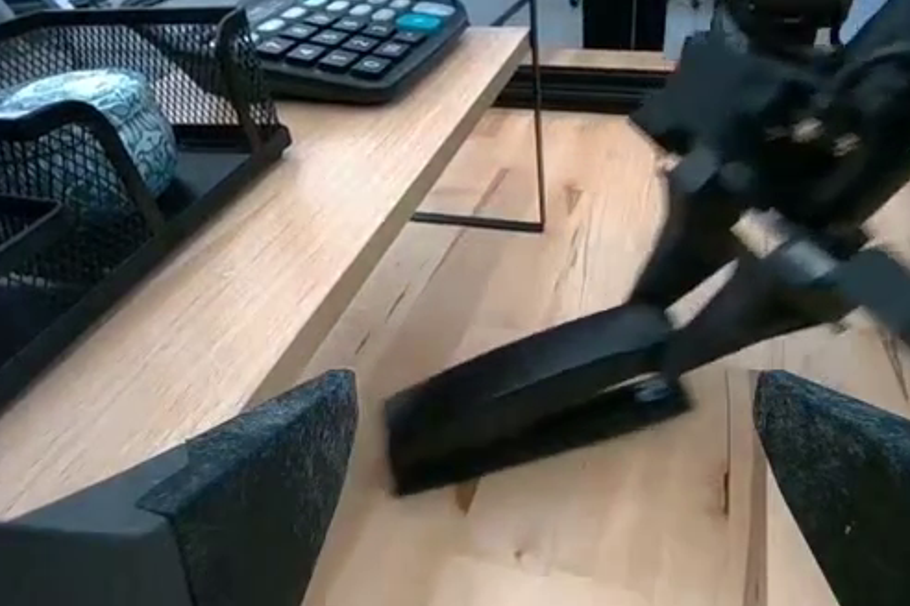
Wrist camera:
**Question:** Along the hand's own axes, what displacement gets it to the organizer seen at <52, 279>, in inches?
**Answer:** left: 5.4 inches, up: 0.1 inches, forward: 2.4 inches

